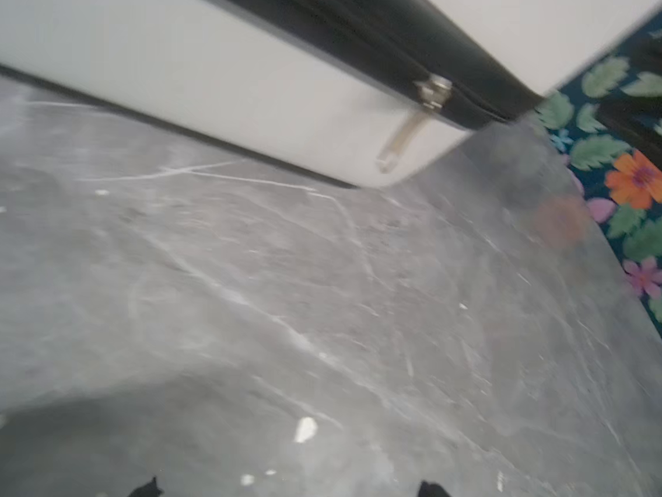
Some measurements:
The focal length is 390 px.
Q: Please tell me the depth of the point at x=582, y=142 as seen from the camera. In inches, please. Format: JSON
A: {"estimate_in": 28.5}
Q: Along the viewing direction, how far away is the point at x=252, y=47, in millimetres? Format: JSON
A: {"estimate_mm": 156}
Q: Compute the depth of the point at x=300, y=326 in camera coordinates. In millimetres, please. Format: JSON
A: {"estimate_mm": 203}
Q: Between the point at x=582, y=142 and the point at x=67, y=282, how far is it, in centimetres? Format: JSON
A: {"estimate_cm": 80.0}
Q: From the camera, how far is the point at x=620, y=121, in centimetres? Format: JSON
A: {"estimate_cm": 29.3}
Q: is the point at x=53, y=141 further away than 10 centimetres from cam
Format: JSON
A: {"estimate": true}
